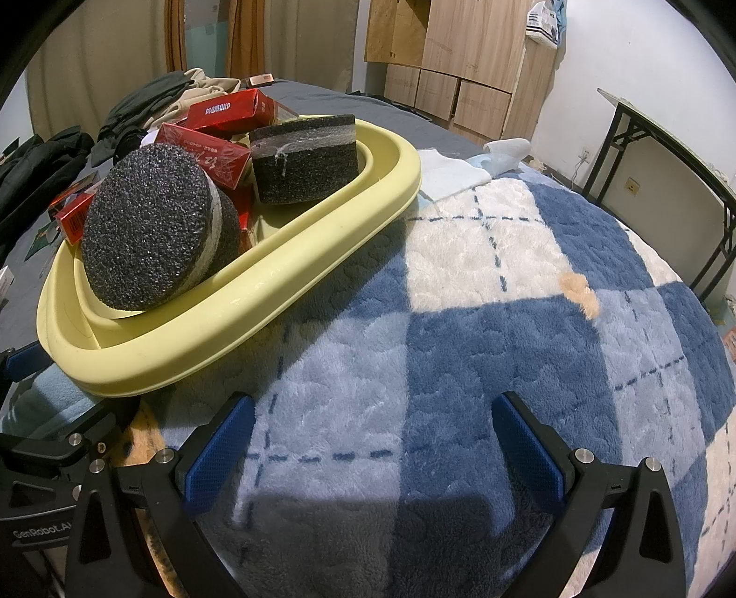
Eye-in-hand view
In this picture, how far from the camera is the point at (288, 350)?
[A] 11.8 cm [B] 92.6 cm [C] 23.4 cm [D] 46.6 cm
A
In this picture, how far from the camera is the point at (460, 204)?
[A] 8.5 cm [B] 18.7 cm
B
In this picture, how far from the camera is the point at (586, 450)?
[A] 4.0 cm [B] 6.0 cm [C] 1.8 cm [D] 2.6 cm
B
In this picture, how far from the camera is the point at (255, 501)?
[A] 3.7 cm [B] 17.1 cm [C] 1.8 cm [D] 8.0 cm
D
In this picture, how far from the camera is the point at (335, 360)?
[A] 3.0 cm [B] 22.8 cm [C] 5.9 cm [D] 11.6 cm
D
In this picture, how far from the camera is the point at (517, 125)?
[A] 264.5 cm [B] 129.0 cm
B
